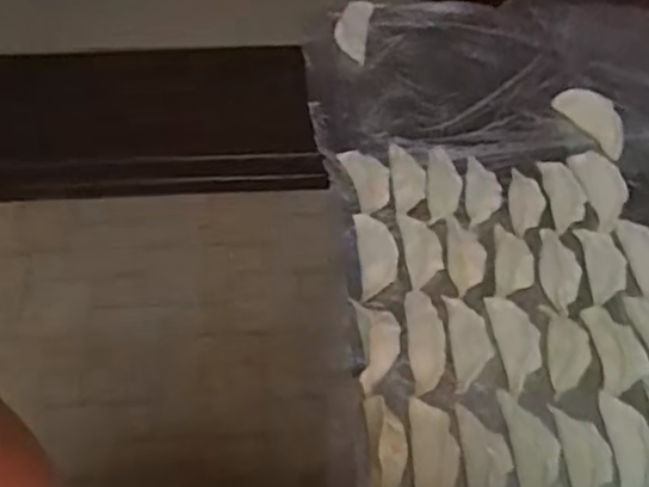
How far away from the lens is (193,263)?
115.1cm

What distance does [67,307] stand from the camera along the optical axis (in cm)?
104.5

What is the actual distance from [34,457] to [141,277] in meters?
0.817

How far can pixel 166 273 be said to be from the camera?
3.689ft

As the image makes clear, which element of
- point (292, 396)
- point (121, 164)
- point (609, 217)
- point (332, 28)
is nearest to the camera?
point (609, 217)

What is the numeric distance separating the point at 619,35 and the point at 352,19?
25.9cm

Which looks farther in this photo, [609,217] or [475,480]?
[609,217]

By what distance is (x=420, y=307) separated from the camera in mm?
542

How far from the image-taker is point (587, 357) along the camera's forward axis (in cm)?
52.3

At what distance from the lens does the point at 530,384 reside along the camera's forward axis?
0.525 metres

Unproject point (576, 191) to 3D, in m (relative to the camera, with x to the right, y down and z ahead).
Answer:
(0.203, -0.042, 0.594)

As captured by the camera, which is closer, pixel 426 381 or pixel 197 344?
pixel 426 381

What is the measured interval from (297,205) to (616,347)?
74.4 cm

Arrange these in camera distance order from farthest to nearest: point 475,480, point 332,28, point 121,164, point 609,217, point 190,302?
point 121,164
point 190,302
point 332,28
point 609,217
point 475,480

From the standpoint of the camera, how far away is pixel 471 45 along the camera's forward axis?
0.719 meters

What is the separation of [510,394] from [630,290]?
131mm

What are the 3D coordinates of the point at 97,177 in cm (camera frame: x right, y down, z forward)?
(-37.7, -11.0, 122.5)

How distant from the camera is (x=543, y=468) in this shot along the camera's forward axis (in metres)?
0.477

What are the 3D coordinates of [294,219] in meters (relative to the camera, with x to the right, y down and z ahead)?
(-0.050, -0.040, 1.208)

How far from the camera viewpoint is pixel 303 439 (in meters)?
0.968

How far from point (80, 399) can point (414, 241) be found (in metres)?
0.611

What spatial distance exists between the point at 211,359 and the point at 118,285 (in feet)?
0.592

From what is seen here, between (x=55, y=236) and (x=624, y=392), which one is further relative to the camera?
(x=55, y=236)
